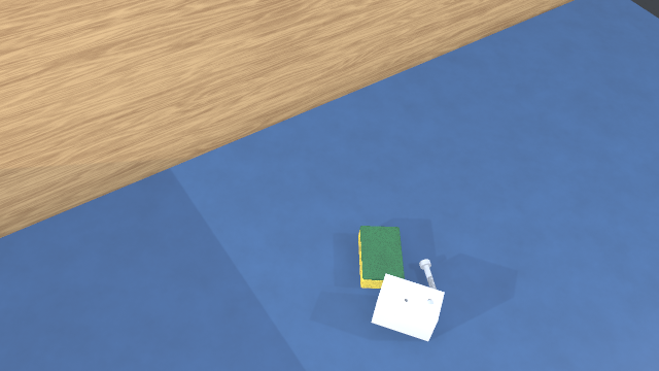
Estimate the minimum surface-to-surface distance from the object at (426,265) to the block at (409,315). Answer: Around 0.026 m.
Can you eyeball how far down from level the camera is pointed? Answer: Around 50°.
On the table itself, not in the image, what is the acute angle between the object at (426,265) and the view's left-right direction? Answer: Around 79°.
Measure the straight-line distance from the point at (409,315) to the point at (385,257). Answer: Around 0.126 m.
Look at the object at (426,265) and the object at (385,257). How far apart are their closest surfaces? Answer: Around 0.034 m.
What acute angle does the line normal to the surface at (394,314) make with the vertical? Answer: Around 90°.
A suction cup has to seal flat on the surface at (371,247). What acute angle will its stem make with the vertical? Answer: Around 0°.
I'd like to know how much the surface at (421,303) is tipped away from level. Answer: Around 1°.
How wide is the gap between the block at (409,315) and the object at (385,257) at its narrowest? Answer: Around 0.013 m.
